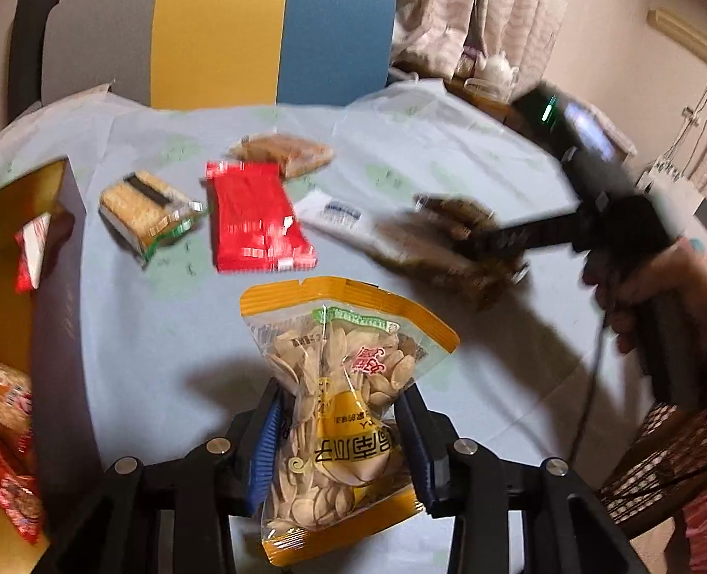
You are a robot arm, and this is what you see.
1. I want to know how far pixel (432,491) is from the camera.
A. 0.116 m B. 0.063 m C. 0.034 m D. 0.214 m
B
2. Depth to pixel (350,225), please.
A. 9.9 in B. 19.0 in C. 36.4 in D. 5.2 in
A
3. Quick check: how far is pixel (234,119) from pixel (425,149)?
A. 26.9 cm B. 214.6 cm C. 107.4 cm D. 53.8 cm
A
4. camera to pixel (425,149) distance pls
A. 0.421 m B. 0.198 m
A
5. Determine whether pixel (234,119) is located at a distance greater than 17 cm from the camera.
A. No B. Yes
B
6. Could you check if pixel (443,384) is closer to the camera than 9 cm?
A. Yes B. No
B
